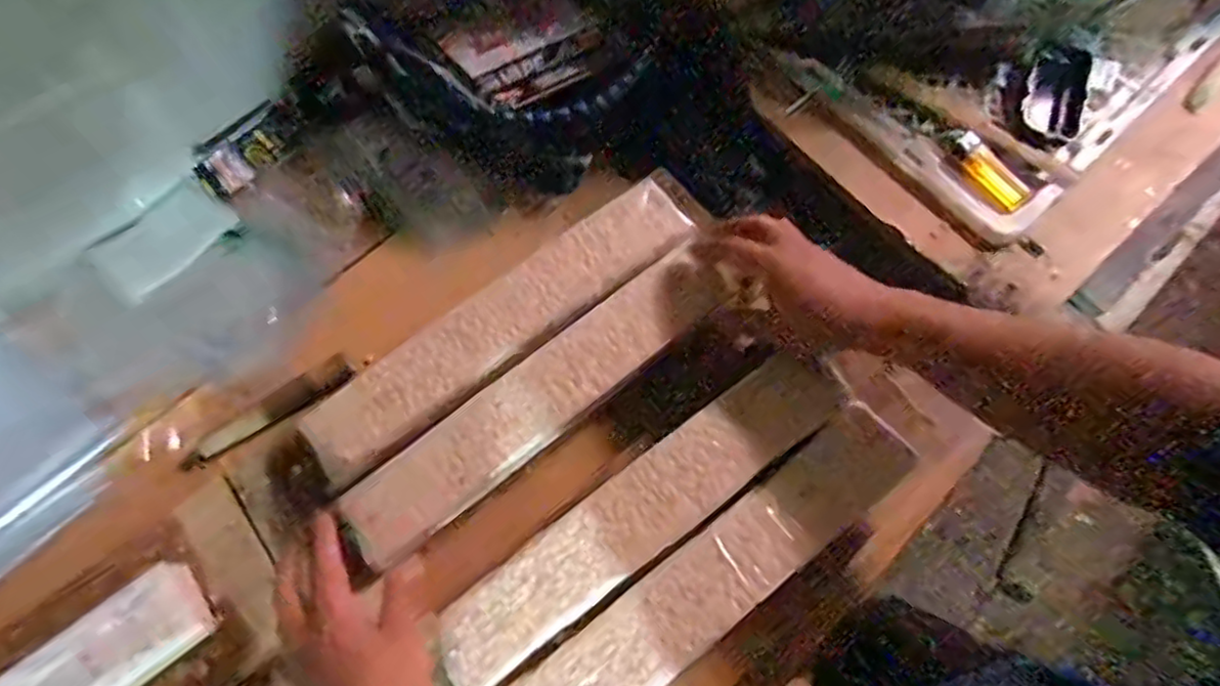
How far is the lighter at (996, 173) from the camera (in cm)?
61.5
